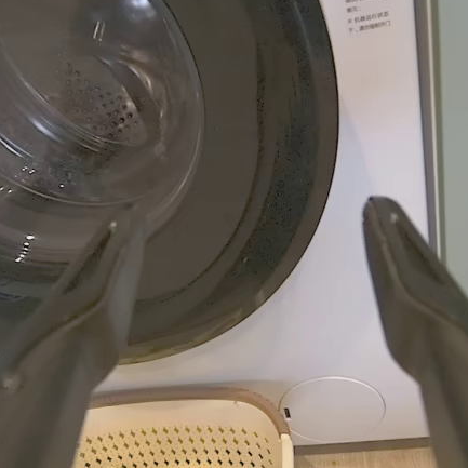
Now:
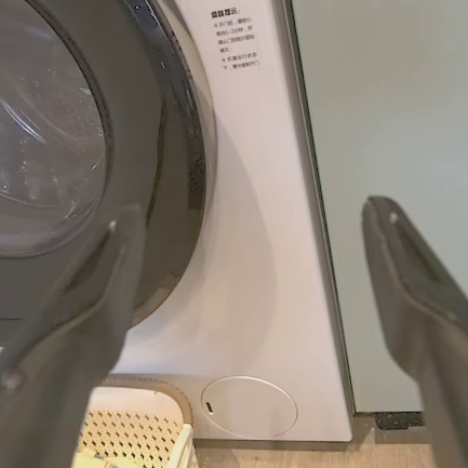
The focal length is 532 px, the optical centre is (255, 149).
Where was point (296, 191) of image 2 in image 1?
[415, 169]
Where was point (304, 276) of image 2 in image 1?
hidden
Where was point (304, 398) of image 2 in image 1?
[394, 394]
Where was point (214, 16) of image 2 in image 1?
out of view
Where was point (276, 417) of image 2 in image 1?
[361, 418]
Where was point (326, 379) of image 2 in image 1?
hidden
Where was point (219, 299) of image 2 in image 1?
[313, 295]
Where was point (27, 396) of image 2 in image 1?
on the gripper
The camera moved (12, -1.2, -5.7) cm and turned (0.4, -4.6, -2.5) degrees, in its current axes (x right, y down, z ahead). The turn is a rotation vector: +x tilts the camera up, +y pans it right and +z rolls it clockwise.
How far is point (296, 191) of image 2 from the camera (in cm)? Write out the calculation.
Match in image 1: (415, 169)
Lens distortion: small
Corrected for the turn = (415, 169) rotated by (-0.4, 4.6, 2.5) degrees = (462, 181)
Disparity in x = 462 - 296 = 166 px
Pixels from centre = 462 - 255 = 207 px
Depth = (focal length · move right - pixels from centre · move ahead) / disparity = (532 · 12 - 207 · (-5.7)) / 166 = (6384 - (-1179.9)) / 166 = 7563.9 / 166 = 45.6 cm
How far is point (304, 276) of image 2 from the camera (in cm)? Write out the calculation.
Match in image 1: hidden, so can't triangulate
Estimated depth ≈ 49.8 cm
